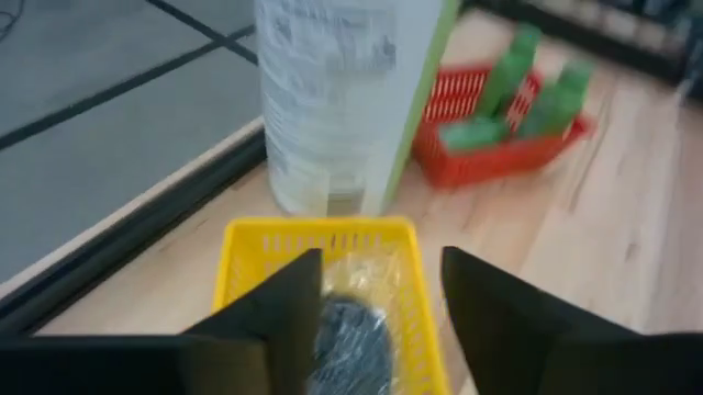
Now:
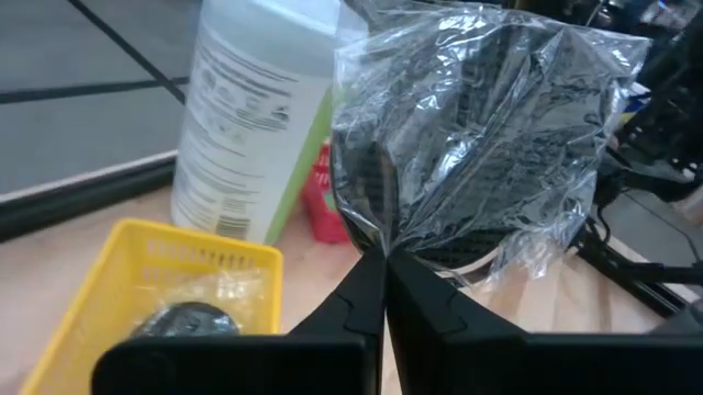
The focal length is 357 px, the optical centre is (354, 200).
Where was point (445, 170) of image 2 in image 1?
out of view
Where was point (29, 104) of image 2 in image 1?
[120, 99]
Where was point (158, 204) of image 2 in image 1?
[258, 186]
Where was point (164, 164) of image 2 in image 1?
[250, 141]
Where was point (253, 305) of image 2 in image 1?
[391, 288]
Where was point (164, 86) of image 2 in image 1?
[224, 45]
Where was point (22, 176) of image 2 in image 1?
[136, 165]
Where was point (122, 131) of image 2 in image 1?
[200, 102]
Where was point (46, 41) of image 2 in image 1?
[114, 33]
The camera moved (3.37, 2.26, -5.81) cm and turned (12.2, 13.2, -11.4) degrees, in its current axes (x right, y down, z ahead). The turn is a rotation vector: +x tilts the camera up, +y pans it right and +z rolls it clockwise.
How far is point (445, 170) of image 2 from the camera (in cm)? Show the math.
Match in image 1: out of view, so can't triangulate
Estimated depth ~ 11.8 cm
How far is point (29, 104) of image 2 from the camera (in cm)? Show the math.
Match in image 1: (120, 99)
Lens distortion: small
With the camera's turn undone = (120, 99) rotated by (-12.2, -13.2, 11.4) degrees = (21, 107)
Shift in x = 21 - 29 = -8 px, too small to triangulate
Estimated depth ~ 141.6 cm
